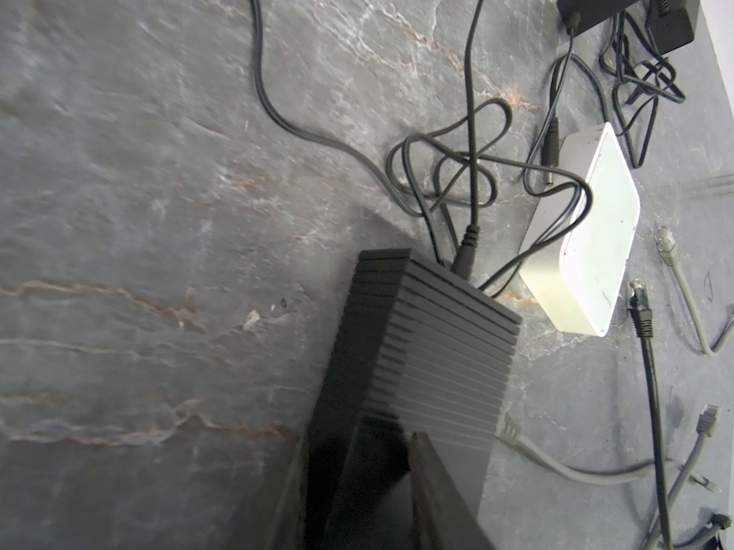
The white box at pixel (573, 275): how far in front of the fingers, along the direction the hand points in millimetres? 81 millimetres
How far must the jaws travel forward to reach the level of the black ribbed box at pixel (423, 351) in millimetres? 17 millimetres
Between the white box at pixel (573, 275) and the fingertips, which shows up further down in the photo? the fingertips
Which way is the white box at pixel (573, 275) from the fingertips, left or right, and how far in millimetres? right: 115 millimetres
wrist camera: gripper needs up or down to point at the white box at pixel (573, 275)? up
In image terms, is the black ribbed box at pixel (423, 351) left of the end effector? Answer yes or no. no
